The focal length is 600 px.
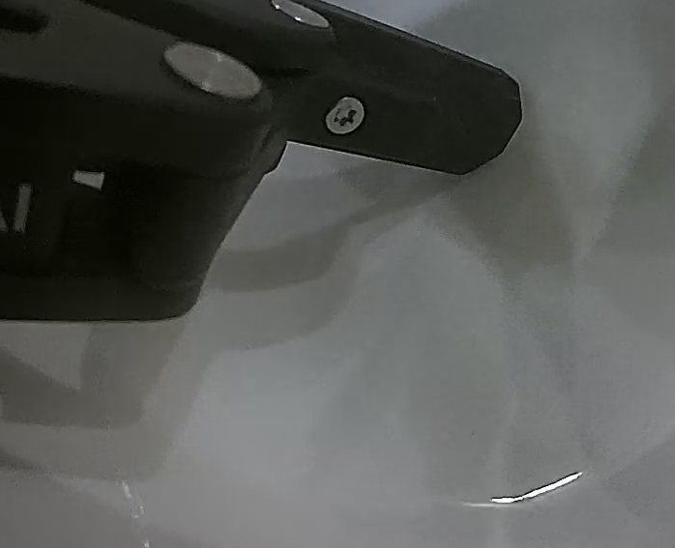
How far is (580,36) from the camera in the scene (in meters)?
0.089

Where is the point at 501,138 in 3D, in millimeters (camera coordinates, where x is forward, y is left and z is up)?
(97, -28, 23)

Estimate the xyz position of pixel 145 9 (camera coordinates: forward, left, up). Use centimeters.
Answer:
(4.6, 1.7, 2.1)

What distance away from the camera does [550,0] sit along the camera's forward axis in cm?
8.9

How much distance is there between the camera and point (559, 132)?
0.318 ft

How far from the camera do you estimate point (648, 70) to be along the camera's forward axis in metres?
0.085

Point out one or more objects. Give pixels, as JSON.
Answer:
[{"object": "white bowl", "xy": [569, 287]}]

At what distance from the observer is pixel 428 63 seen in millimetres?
79

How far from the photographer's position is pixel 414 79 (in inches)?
3.06

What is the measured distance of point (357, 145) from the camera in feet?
0.255

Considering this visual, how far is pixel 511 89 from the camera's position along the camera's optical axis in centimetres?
9.1
